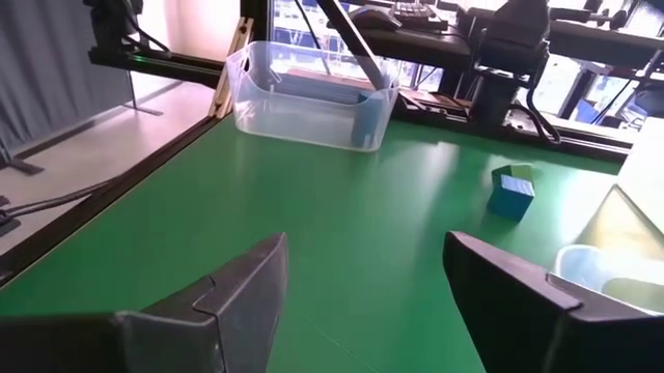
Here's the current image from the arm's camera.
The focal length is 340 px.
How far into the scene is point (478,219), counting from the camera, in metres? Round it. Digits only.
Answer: 0.32
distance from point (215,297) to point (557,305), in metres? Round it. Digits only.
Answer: 0.06
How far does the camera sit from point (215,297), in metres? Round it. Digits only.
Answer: 0.06
